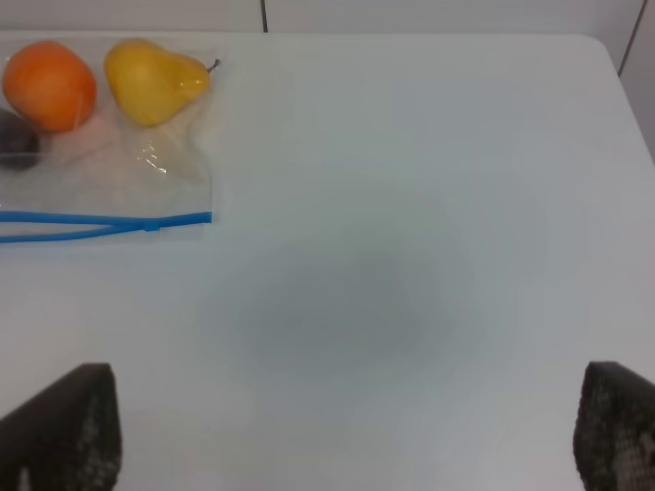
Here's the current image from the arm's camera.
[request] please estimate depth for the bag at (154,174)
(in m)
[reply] ~0.53 m
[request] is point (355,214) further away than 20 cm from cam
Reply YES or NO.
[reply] YES
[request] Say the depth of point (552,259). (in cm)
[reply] ~46 cm
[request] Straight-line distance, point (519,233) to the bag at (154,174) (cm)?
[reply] ~31 cm
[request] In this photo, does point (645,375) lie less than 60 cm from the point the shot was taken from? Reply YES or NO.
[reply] YES
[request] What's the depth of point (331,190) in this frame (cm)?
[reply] ~51 cm
